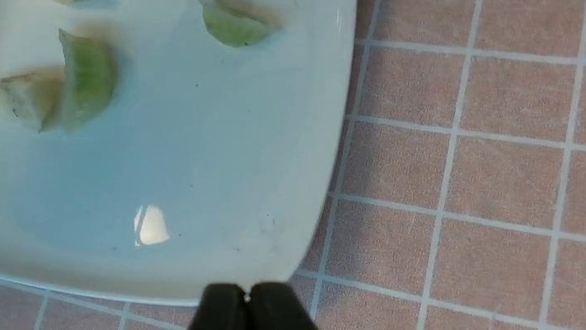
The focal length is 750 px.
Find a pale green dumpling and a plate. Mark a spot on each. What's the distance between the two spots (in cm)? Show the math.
Pale green dumpling: at (91, 71), depth: about 40.1 cm
Plate: at (152, 205), depth: about 38.3 cm
Difference across the image: about 7.8 cm
Depth difference = 40.1 - 38.3 = 1.8 cm
Total distance = sqrt(difference across the image^2 + depth difference^2) = sqrt(7.8^2 + 1.8^2) = 8.0 cm
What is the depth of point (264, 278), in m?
0.338
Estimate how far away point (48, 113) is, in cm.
40.3
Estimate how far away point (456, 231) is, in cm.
32.7
